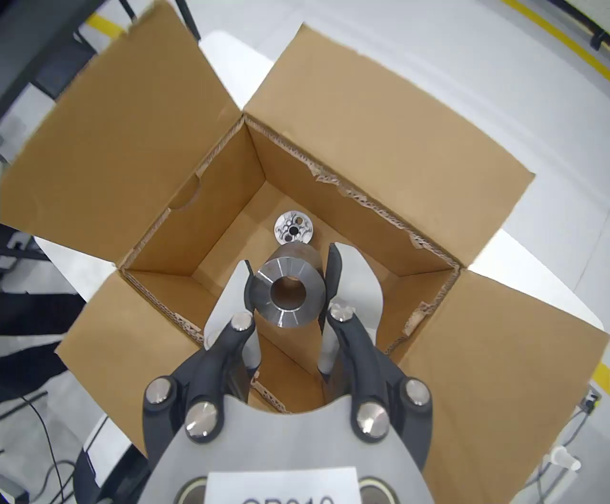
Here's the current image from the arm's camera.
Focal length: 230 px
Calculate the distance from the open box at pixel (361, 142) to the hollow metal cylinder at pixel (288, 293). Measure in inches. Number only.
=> 8.0
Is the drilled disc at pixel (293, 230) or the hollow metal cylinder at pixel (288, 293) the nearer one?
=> hollow metal cylinder
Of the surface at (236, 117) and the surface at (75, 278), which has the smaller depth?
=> surface at (236, 117)
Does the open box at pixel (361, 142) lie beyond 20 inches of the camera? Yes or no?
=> no
